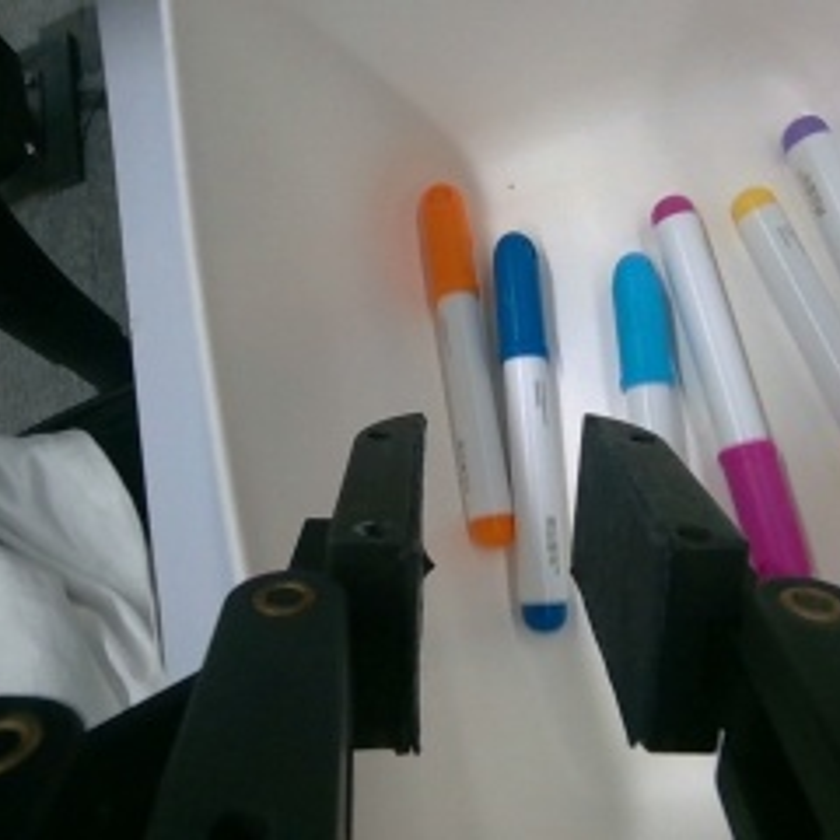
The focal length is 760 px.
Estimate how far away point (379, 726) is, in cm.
7.9
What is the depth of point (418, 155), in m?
0.27
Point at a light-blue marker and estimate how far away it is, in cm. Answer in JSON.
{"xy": [642, 344], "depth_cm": 24.5}
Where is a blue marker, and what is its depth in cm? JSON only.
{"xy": [530, 421], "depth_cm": 24.9}
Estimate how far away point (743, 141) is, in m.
0.26
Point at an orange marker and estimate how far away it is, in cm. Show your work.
Location: (463, 358)
Endpoints: (437, 183), (491, 546)
Span in pixels = sqrt((491 - 437)^2 + (546 - 183)^2) = 367 px
Real span ≈ 13.1 cm
Distance = focal length * real span / span in pixels = 760 * 13.1 / 367 = 27.1 cm
